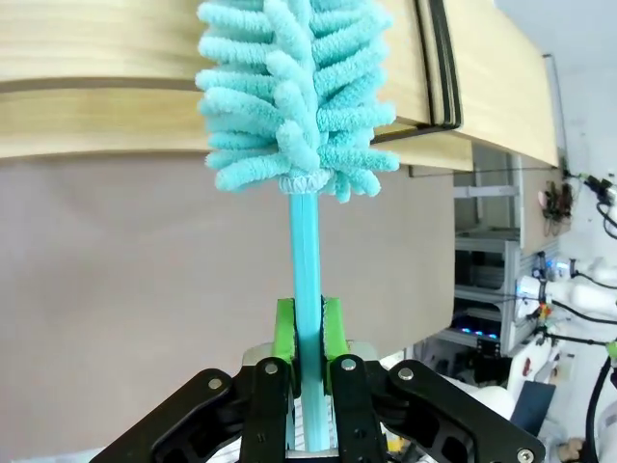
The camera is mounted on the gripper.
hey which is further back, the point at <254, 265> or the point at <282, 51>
The point at <254, 265>
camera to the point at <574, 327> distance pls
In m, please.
1.983 meters
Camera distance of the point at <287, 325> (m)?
0.128 meters
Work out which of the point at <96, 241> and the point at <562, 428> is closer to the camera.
The point at <96, 241>
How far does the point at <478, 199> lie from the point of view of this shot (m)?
2.715 meters
